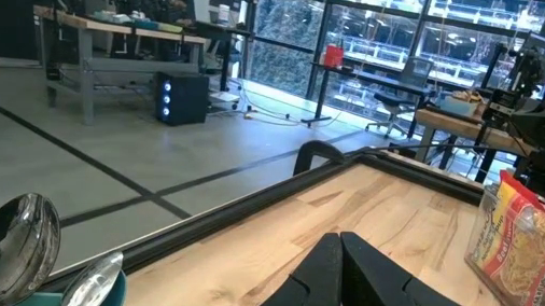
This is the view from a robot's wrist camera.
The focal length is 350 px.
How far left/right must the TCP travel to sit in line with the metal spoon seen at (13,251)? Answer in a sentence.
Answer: I need to move sideways to line up with the metal spoon seen at (13,251), and the move is 7.3 inches left.
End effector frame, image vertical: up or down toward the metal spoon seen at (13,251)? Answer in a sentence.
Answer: In the wrist camera frame, the gripper points at the metal spoon seen at (13,251) by going down.
